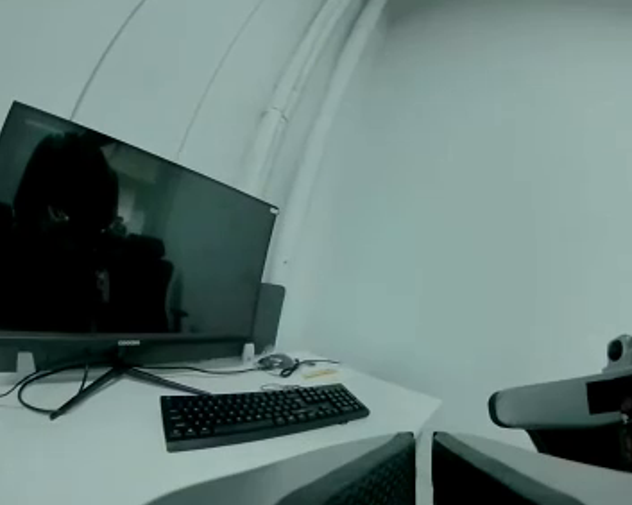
What's the length of the vector from the surface at (326, 95) to the keyboard at (264, 412)? Tell me briefly. 117.2 centimetres or so.
What's the length of the vector from the surface at (362, 274) to the surface at (566, 239)? Tell me briefly. 78.4 centimetres or so.
What's the length of the vector from the surface at (419, 111) to the surface at (530, 462)? Tell me briefly. 136.3 centimetres or so.
What's the length of the vector from the surface at (341, 210) to the surface at (312, 369)? Tell me briefly. 70.4 centimetres or so.
